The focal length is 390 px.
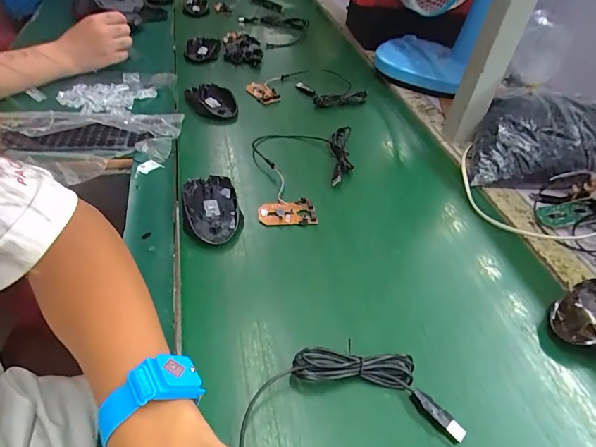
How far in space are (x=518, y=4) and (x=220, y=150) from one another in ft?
1.411

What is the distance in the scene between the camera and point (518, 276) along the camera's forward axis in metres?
0.428

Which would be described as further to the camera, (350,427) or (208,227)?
(208,227)

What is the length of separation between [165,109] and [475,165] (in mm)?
464

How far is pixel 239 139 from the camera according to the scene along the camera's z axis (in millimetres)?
594

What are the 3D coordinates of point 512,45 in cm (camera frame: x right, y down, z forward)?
(28.0, -23.2, 51.4)

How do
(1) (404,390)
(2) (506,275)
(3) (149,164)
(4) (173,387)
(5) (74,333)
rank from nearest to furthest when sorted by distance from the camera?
1. (4) (173,387)
2. (5) (74,333)
3. (1) (404,390)
4. (2) (506,275)
5. (3) (149,164)

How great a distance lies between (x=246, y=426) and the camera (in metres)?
0.303

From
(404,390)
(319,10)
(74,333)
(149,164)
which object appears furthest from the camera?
(319,10)

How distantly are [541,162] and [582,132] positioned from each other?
0.066m

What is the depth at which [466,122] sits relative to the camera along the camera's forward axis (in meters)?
0.613

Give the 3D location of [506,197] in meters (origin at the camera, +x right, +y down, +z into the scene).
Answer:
(0.285, -0.035, 0.539)

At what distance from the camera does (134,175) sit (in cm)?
50.1

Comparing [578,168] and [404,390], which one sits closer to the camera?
[404,390]

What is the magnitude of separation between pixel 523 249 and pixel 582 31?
0.358 m

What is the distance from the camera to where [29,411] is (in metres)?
0.392

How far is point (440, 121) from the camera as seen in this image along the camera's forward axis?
0.676 meters

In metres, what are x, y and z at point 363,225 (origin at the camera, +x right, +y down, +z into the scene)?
(0.079, 0.002, 0.476)

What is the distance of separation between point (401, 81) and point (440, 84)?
0.281 ft

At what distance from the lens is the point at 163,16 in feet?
2.806

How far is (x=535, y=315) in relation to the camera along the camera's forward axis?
395 mm

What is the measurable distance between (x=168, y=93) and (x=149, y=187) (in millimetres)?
215
